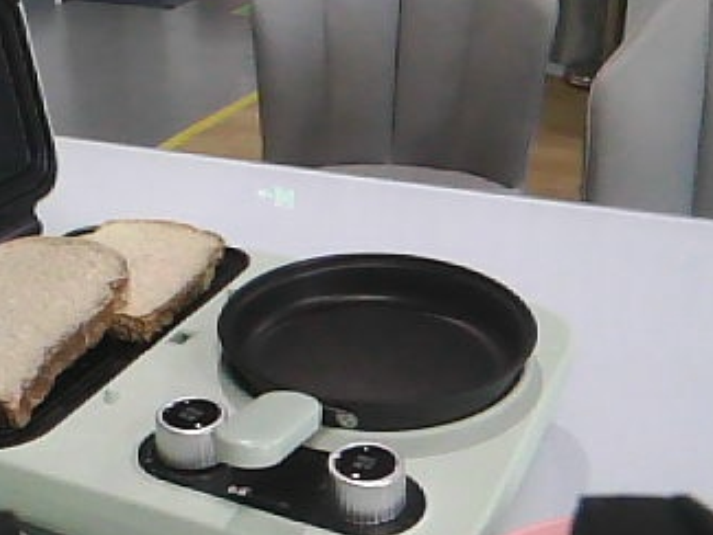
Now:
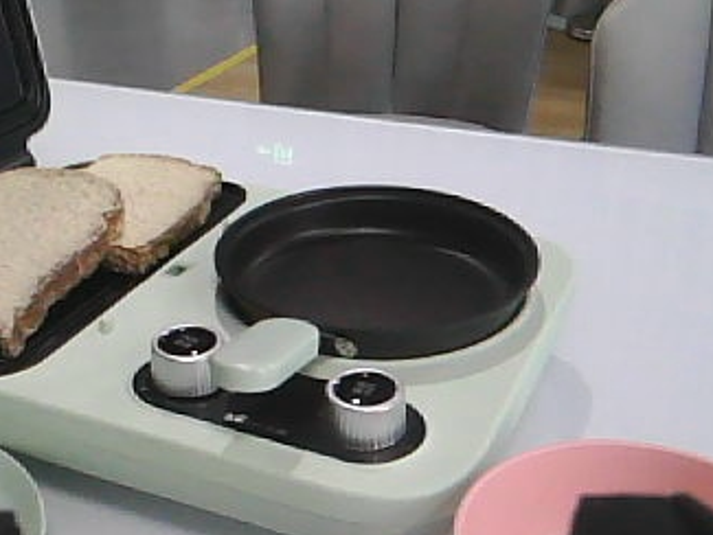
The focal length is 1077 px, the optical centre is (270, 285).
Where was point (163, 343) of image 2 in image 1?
[167, 415]
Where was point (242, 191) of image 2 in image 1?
[245, 257]
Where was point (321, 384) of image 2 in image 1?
[322, 457]
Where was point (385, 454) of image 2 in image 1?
[385, 529]
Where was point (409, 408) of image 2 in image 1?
[409, 481]
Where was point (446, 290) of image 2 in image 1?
[445, 359]
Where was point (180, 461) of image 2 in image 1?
[185, 534]
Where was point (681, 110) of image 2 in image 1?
[677, 167]
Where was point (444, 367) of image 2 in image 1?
[443, 438]
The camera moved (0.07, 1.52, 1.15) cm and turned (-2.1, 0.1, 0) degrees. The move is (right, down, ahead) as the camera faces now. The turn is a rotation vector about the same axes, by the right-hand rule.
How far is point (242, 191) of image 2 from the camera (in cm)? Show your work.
Same point in image 1: (245, 257)
Lens distortion: small
Without the rotation = (245, 257) rotated by (2.1, -0.1, 0) degrees = (243, 217)
Disparity in y = 217 - 191 = 26 px
Pixels from centre = 217 - 285 = -68 px
Depth = (focal length * move down - pixels from centre * move ahead) / disparity = (1077 * 1.52 - (-68) * 1.15) / 26 = (1637.04 - (-78.2)) / 26 = 1715.24 / 26 = 66.0 cm
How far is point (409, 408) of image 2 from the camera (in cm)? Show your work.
Same point in image 1: (409, 481)
Lens distortion: small
Without the rotation = (409, 481) rotated by (2.1, -0.1, 0) degrees = (406, 440)
Disparity in y = 440 - 408 = 32 px
Pixels from centre = 440 - 285 = 155 px
Depth = (focal length * move down - pixels from centre * move ahead) / disparity = (1077 * 1.52 - 155 * 1.15) / 32 = (1637.04 - 178.25) / 32 = 1458.79 / 32 = 45.6 cm
